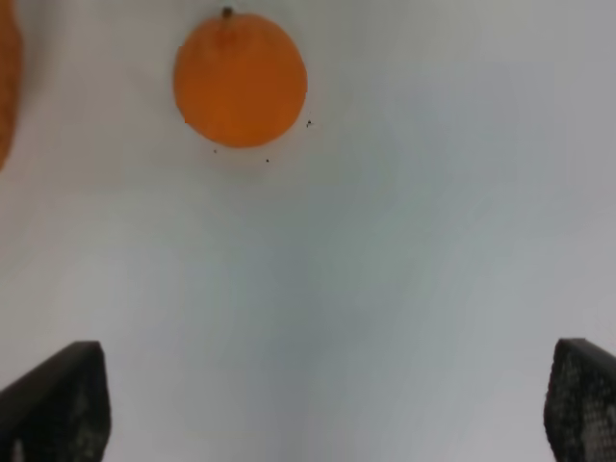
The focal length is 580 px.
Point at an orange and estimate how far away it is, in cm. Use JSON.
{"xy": [241, 81], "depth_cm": 34.3}
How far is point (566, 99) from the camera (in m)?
0.409
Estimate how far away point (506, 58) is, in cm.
41.5
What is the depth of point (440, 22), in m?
0.421
